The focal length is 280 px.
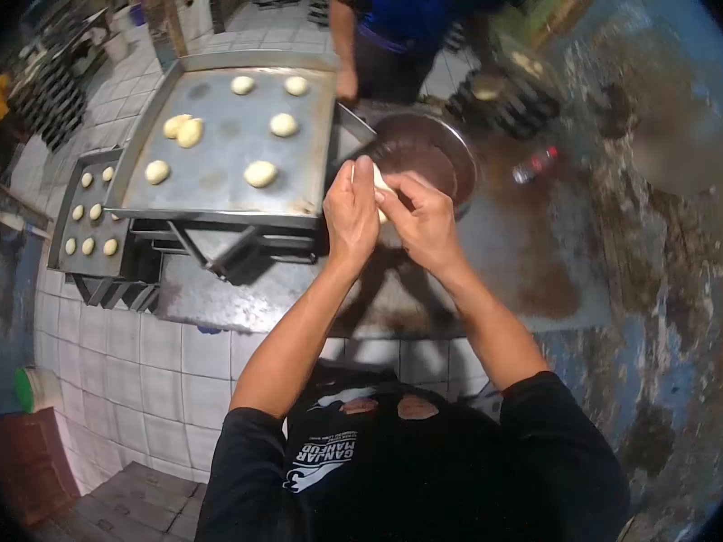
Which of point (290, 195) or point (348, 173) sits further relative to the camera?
point (290, 195)

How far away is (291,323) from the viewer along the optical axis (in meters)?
0.33

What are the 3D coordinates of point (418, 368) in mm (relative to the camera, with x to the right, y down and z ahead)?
(314, 541, 1457)

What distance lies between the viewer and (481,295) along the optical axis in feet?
1.04

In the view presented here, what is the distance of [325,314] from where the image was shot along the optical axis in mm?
329

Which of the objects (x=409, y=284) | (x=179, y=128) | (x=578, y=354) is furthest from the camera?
(x=578, y=354)

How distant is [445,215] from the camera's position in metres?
0.30

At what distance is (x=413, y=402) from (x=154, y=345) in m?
1.45

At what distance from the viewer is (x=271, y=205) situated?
0.48m

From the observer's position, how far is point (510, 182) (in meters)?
0.95

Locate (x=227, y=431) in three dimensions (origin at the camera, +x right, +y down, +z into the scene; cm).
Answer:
(-16.6, 19.8, 27.1)

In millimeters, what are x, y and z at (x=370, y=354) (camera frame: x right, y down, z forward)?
(49, 440, 1426)

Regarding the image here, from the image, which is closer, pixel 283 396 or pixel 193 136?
pixel 283 396

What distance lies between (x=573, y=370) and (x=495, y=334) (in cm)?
142.8

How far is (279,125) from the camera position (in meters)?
0.50

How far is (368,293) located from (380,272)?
6.5cm

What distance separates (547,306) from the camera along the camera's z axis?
0.84 m

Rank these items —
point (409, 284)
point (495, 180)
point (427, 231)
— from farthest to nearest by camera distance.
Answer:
point (495, 180) → point (409, 284) → point (427, 231)

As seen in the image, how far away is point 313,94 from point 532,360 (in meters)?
0.67

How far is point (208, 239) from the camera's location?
0.50 meters

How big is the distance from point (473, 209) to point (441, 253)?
0.64 metres

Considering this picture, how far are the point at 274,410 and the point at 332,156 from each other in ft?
1.73
